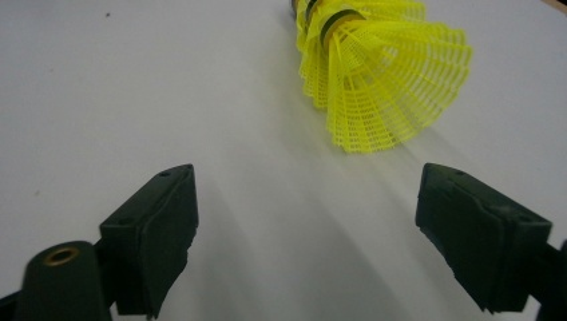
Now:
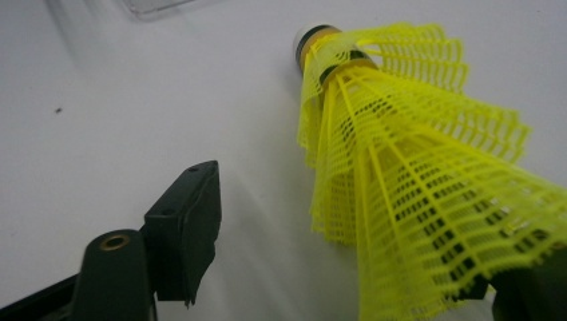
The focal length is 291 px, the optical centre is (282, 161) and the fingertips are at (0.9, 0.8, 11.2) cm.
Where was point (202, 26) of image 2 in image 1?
out of view
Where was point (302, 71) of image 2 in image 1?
[295, 10]
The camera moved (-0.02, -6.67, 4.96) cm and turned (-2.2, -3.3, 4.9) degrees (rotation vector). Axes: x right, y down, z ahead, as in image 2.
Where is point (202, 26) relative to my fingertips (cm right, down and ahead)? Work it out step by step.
Match in image 1: out of view, so can't triangulate
Depth by eye ≈ 17.3 cm
Right of the camera = (x - centre x) * depth / focal length = (202 - 282) * 17.3 / 291 = -4.8 cm
Down from the camera = (y - centre y) * depth / focal length = (26 - 161) * 17.3 / 291 = -8.0 cm
Offset = (right, down, depth) - fingertips = (-4.8, -8.0, 17.3) - (0.9, 0.8, 11.2) = (-5.7, -8.8, 6.1) cm
Is that point where the fingertips would close? no
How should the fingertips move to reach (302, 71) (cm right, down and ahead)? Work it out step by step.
Match in image 1: (295, 10)
Lens distortion: small
Corrected for the turn = (295, 10) rotated by (2.2, 3.3, -4.9) degrees = (299, -6)
Shift in y = -6 - 71 = -77 px
Pixels from centre = -6 - 161 = -167 px
Depth = (focal length * move down - pixels from centre * move ahead) / shift = (291 * (-6.67) - (-167) * 4.96) / (-77) = (-1940.97 - (-828.32)) / (-77) = -1112.65 / (-77) = 14.5 cm
Right of the camera = (x - centre x) * depth / focal length = (302 - 282) * 14.5 / 291 = 1.0 cm
Down from the camera = (y - centre y) * depth / focal length = (71 - 161) * 14.5 / 291 = -4.5 cm
Offset = (right, down, depth) - fingertips = (1.0, -4.5, 14.5) - (0.9, 0.8, 11.2) = (0.1, -5.3, 3.3) cm
Is that point where the fingertips would close? no
